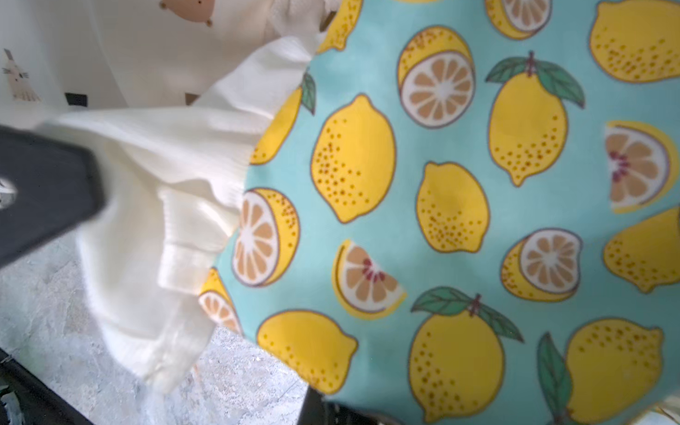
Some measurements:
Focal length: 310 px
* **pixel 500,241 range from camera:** 8.3 centimetres
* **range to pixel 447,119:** 8.0 centimetres
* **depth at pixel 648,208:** 8.6 centimetres
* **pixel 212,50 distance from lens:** 17.3 centimetres
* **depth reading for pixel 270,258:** 7.6 centimetres
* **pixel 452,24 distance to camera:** 7.8 centimetres
